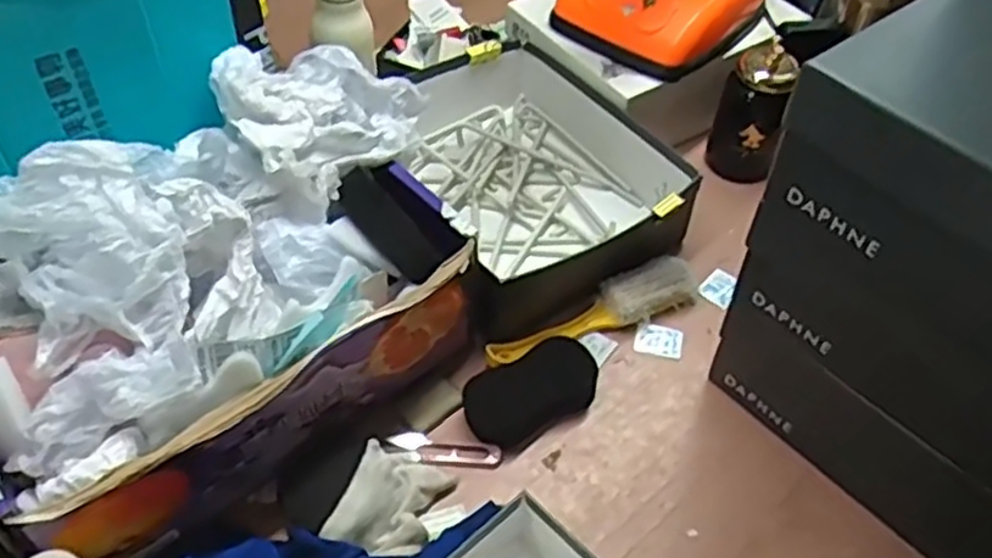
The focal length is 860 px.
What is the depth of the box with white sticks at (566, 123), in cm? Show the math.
Opposite edges: (452, 59), (533, 332)
Real size across the line of sight ≈ 31.1 cm
Apparent size = √((533 - 452)² + (332 - 59)²) = 285 px
Distance = focal length · real size / apparent size = 860 · 31.1 / 285 = 93.8 cm
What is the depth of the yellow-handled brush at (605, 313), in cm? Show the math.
Opposite edges: (485, 360), (692, 272)
Real size across the line of sight ≈ 21.7 cm
Apparent size = √((692 - 485)² + (360 - 272)²) = 225 px
Distance = focal length · real size / apparent size = 860 · 21.7 / 225 = 82.9 cm
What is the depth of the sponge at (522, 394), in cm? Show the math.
Opposite edges: (469, 428), (594, 359)
Real size across the line of sight ≈ 12.9 cm
Apparent size = √((594 - 469)² + (428 - 359)²) = 143 px
Distance = focal length · real size / apparent size = 860 · 12.9 / 143 = 77.6 cm
